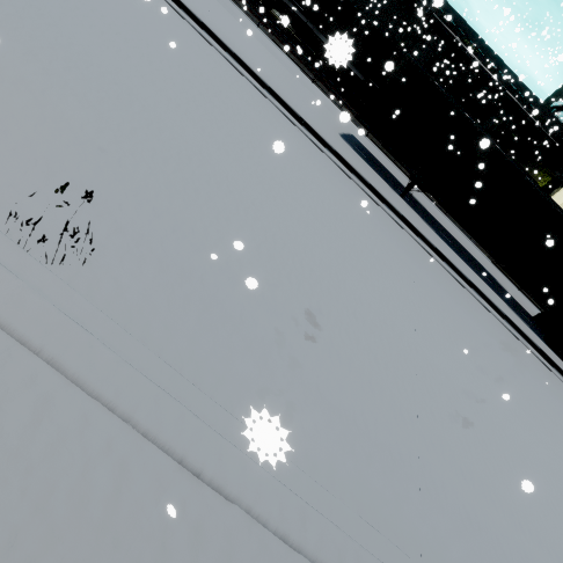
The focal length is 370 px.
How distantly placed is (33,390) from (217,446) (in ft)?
4.22

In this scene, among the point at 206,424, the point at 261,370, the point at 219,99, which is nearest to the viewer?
the point at 206,424

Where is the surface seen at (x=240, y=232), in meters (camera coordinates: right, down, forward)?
(-0.61, -0.75, 5.78)

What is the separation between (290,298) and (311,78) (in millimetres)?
18798

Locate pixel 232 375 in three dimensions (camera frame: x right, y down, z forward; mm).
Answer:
(-488, 969, 3850)

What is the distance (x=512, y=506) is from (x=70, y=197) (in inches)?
292

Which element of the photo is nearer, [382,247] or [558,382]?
[382,247]

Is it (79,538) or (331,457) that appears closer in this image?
(79,538)

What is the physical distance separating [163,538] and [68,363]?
1.30 m

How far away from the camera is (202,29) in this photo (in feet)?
40.5

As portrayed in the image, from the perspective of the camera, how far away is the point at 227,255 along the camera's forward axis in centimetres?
518

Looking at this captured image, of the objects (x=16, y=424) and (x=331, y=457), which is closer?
(x=16, y=424)

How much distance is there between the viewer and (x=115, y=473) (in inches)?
95.9

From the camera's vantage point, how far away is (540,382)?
1108 centimetres

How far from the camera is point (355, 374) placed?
518 centimetres

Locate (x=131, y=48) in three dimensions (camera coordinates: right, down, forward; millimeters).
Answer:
(-2989, -4717, 7847)

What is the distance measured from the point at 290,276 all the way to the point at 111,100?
12.6 feet

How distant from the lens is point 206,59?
10753 millimetres

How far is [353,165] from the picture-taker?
12.7m

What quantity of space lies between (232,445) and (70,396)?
3.98 feet

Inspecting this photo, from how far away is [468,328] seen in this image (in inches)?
393

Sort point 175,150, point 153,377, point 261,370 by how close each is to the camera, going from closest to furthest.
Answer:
1. point 153,377
2. point 261,370
3. point 175,150

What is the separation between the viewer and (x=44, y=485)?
2.19 meters
